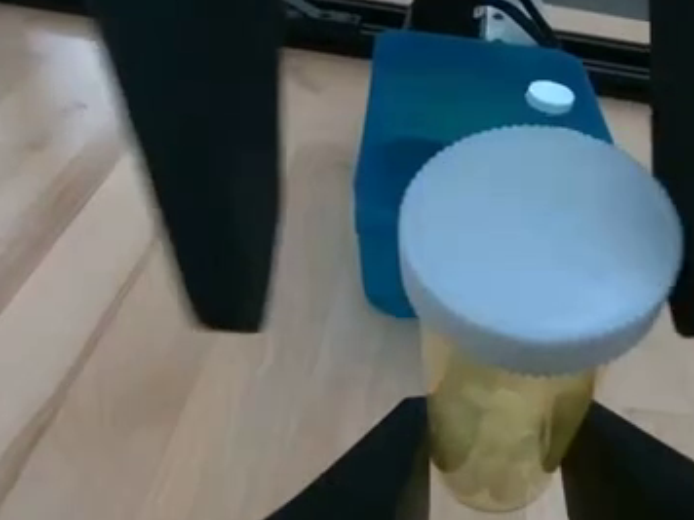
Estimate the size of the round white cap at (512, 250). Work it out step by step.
Actual span ≈ 2.5 cm
Edges: (400, 250), (681, 250)
Span in the image = 681 - 400 = 281 px
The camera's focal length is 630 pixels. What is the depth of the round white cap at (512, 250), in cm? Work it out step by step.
Depth = focal length · actual span / span in the image = 630 · 2.5 / 281 = 5.6 cm
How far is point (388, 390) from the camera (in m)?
0.27
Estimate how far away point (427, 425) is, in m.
0.09
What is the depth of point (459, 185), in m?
0.06
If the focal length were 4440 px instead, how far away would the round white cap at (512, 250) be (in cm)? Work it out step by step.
Depth = focal length · actual span / span in the image = 4440 · 2.5 / 281 = 39.5 cm
